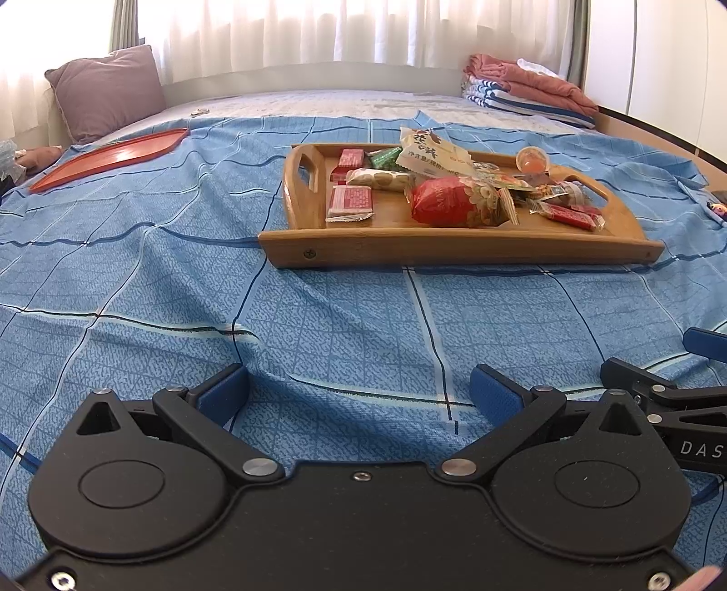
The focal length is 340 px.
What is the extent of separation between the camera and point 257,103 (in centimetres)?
101.9

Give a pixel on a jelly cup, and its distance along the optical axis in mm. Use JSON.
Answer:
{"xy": [533, 160], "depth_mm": 376}

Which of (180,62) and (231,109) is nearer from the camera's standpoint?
(231,109)

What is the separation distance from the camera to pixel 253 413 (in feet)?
0.41

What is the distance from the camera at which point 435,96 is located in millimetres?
1348

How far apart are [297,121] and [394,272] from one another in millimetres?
505

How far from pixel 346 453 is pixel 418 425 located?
0.100ft

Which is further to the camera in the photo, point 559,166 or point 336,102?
point 336,102

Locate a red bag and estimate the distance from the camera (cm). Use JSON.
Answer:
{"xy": [459, 202], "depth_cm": 23.5}

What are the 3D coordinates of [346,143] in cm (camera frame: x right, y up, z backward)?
(-1.9, 17.8, -39.9)

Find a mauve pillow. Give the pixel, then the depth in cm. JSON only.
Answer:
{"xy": [107, 91], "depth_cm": 88.0}

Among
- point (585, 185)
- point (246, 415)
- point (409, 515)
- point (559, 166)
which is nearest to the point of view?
point (409, 515)

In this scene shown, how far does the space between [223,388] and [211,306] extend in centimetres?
7.1

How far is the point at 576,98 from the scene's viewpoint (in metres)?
1.07

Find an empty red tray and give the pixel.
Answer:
(114, 157)

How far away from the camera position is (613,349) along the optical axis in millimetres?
162

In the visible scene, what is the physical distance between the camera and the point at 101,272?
20.3 centimetres

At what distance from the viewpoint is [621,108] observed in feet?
3.15

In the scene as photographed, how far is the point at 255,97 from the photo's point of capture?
120.9cm

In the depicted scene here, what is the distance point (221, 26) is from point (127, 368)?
1705mm

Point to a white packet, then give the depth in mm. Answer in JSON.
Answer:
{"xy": [432, 152], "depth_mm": 311}

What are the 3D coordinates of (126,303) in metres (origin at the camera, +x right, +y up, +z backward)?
(-0.146, -0.011, -0.173)

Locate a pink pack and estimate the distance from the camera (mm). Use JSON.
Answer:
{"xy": [350, 202], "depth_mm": 269}
